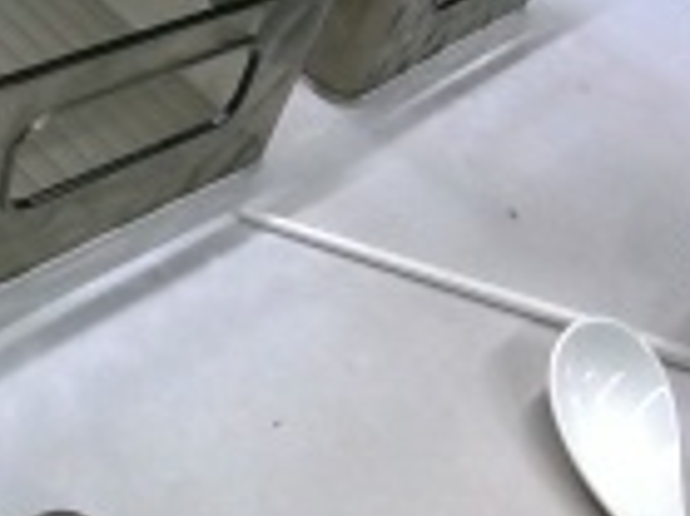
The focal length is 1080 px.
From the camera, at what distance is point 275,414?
286mm

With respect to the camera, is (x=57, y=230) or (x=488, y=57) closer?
(x=57, y=230)

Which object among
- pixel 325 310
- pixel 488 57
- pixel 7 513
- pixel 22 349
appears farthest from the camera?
pixel 488 57

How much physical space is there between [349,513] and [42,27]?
0.193 meters

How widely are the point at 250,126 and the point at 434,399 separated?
0.319 ft

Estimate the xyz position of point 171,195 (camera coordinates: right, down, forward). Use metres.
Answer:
(-0.052, -0.019, 0.319)

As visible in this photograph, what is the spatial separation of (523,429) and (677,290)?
104mm

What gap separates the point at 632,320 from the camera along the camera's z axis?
368 millimetres

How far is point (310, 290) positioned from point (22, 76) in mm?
124

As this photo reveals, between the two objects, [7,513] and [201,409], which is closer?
[7,513]

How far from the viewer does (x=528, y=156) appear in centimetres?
41.1

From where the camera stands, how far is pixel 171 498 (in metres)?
0.256

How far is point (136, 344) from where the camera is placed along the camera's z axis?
0.283m

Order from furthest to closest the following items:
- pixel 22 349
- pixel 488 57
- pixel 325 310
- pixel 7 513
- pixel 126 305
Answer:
pixel 488 57 > pixel 325 310 > pixel 126 305 > pixel 22 349 > pixel 7 513

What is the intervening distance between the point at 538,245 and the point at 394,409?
10.2cm

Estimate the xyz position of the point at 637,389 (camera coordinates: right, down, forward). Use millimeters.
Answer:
(84, 38, 321)

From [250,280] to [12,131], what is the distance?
100mm

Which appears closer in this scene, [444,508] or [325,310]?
[444,508]

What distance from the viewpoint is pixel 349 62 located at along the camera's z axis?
378mm

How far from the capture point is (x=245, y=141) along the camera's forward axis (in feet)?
1.077

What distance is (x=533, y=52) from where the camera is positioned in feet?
1.533

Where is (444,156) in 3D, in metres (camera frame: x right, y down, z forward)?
(0.035, -0.037, 0.392)

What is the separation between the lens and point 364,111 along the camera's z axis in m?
0.393
